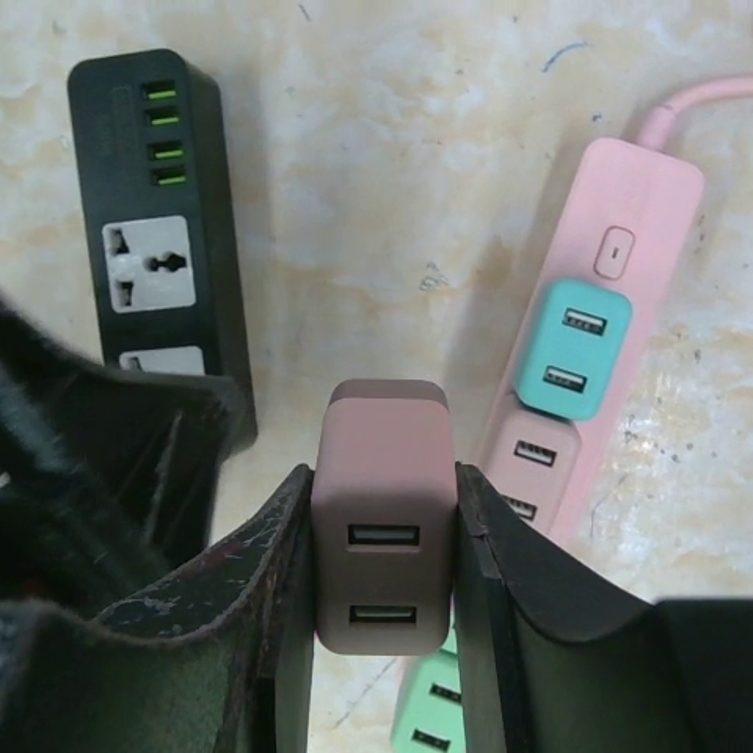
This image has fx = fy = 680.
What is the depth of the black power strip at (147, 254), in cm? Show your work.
True size ≈ 5.5 cm
Edges: (90, 261), (235, 245)
Apparent size = √((235 - 90)² + (261 - 245)²) = 146 px
Depth = focal length · true size / apparent size = 680 · 5.5 / 146 = 25.6 cm
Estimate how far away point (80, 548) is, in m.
0.132
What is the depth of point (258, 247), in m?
0.283
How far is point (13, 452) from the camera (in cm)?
12.3
